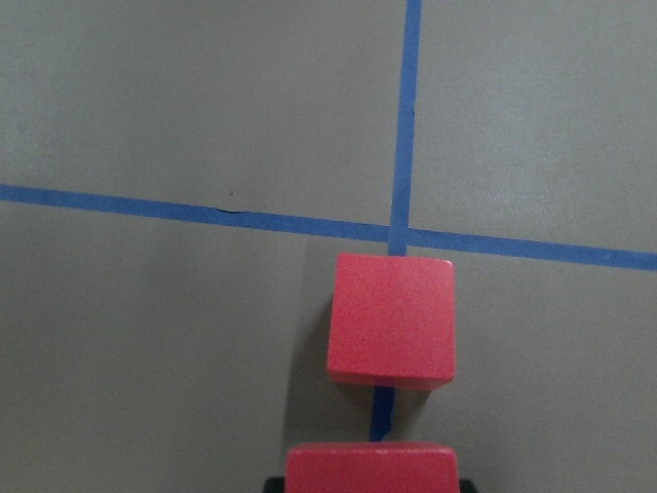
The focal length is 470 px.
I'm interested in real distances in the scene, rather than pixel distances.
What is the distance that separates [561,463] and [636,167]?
16.8 centimetres

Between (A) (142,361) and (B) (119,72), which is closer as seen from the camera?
(A) (142,361)

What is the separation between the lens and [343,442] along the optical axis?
22.6 centimetres

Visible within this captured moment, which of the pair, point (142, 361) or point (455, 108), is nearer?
point (142, 361)

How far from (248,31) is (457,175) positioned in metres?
0.169

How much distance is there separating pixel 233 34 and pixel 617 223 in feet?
0.859

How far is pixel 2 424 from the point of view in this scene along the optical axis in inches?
9.27

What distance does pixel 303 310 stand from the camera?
0.815 feet

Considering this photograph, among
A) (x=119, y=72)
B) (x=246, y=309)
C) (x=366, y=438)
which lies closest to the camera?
(x=366, y=438)

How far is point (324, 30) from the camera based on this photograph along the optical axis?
1.028 feet

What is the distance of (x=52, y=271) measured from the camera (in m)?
0.263

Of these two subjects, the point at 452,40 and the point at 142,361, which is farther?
the point at 452,40

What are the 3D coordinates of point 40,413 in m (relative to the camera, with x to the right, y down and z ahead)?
(-0.144, 0.085, 0.236)

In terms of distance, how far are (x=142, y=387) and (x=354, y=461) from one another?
0.141 metres

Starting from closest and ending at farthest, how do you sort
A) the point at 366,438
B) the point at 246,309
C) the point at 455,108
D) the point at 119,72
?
the point at 366,438 → the point at 246,309 → the point at 455,108 → the point at 119,72

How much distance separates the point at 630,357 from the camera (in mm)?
233

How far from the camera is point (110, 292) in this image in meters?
0.257

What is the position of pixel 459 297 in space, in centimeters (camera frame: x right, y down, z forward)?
(6.8, 2.7, 24.8)

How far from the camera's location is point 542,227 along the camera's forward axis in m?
0.259

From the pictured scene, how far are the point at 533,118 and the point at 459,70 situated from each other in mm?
55

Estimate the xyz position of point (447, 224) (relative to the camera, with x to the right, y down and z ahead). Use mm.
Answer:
(65, -11, 262)

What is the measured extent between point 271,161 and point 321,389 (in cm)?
13.3

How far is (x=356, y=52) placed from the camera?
0.306 m
